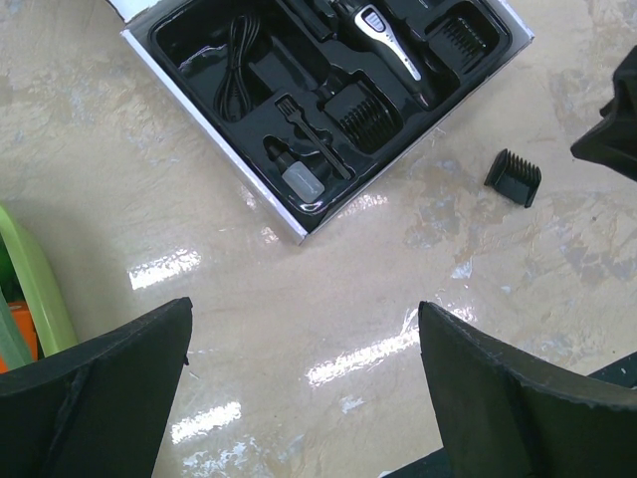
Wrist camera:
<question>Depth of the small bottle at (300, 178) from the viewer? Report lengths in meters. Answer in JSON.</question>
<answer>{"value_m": 0.301}</answer>
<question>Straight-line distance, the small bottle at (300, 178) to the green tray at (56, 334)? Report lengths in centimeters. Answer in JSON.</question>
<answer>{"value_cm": 19.4}</answer>
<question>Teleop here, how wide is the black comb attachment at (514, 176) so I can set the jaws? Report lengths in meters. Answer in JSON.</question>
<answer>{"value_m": 0.049}</answer>
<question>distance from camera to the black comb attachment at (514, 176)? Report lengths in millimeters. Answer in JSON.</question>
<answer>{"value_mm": 375}</answer>
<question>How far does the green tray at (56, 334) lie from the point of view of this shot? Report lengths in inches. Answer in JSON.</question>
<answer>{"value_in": 9.6}</answer>
